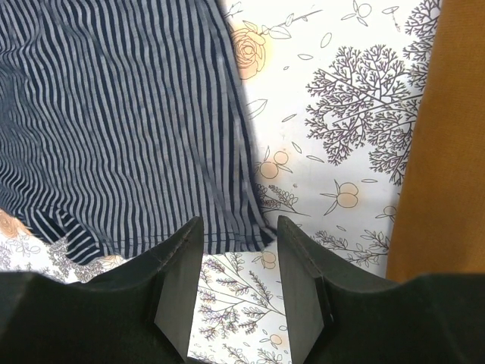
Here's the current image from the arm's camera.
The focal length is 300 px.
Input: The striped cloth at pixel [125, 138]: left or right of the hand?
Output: left
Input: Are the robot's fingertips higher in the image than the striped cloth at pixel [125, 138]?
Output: no
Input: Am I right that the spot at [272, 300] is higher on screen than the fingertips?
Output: no
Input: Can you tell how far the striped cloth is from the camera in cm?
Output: about 21.5 centimeters
